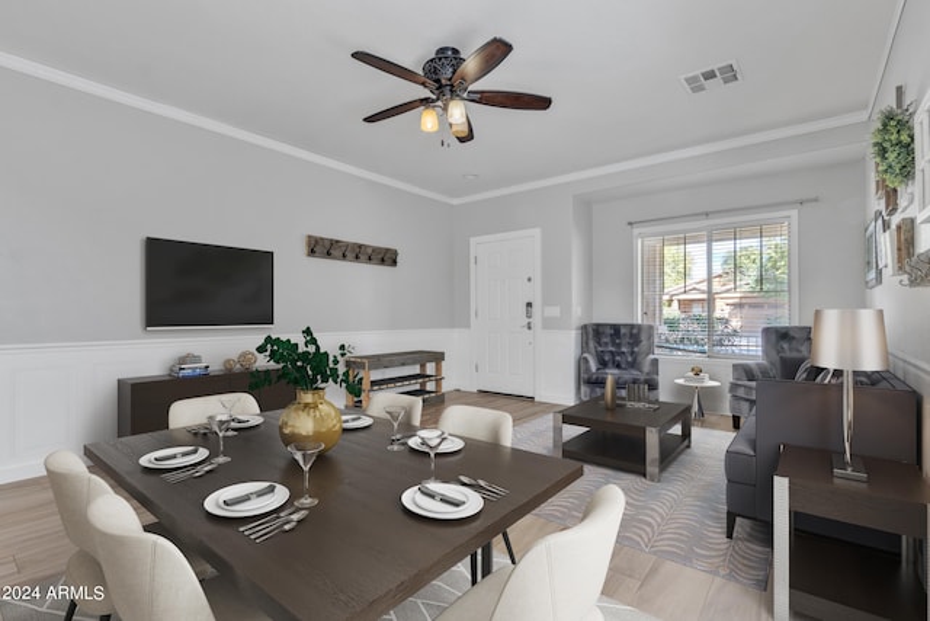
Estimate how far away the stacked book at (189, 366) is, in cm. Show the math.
Edge pixels: (170, 369), (209, 365)
True size ≈ 31.3 cm
Size in pixels = √((209 − 170)² + (369 − 365)²) = 39 px
Focal length ≈ 460 px
Depth = focal length × true size / size in pixels = 460 × 31.3 / 39 = 369.2 cm
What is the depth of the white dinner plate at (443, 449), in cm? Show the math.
Edge pixels: (407, 445), (465, 445)
True size ≈ 20.0 cm
Size in pixels = 465 − 407 = 58 px
Depth = focal length × true size / size in pixels = 460 × 20.0 / 58 = 158.6 cm
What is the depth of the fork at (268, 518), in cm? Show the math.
Edge pixels: (240, 532), (297, 508)
True size ≈ 14.3 cm
Size in pixels = √((297 − 240)² + (532 − 508)²) = 62 px
Depth = focal length × true size / size in pixels = 460 × 14.3 / 62 = 106.1 cm
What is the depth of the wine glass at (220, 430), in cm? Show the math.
Edge pixels: (219, 413), (219, 464)
True size ≈ 17.6 cm
Size in pixels = 464 − 413 = 51 px
Depth = focal length × true size / size in pixels = 460 × 17.6 / 51 = 158.7 cm
